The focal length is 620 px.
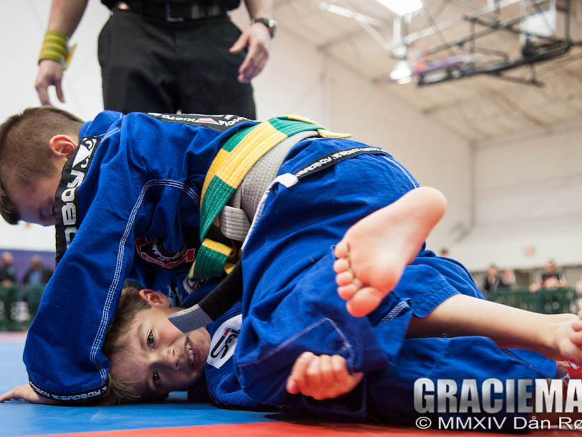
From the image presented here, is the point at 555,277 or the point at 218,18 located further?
the point at 555,277

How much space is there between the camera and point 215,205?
139 centimetres

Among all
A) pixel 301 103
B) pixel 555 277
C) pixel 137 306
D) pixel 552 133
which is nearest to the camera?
pixel 137 306

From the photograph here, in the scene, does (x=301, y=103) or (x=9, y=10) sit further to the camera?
(x=301, y=103)

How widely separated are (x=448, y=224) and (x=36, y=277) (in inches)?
461

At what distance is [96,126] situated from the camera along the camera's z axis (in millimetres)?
1573

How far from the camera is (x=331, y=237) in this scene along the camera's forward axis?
1173 millimetres

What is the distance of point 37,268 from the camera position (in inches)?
392

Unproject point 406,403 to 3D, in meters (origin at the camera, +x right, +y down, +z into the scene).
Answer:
(0.21, 0.33, 1.11)

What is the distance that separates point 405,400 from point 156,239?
2.51ft

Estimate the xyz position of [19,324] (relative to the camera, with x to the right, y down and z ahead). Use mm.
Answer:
(-3752, 1466, 8635)

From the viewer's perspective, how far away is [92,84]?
1160 cm

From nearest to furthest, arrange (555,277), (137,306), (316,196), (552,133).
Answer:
(316,196), (137,306), (555,277), (552,133)

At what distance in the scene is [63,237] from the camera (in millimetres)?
1436

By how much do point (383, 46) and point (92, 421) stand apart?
13.7 metres

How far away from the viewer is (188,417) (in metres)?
1.27

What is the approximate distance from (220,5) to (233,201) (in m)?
1.04

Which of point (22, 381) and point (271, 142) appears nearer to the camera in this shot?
point (271, 142)

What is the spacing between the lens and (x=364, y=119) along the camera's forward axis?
1584 cm

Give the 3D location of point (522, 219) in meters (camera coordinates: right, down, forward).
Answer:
(6.45, 0.02, 17.21)

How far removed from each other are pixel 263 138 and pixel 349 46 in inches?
546

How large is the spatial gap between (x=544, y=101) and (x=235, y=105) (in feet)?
49.6

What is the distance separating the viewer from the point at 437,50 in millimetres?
11388
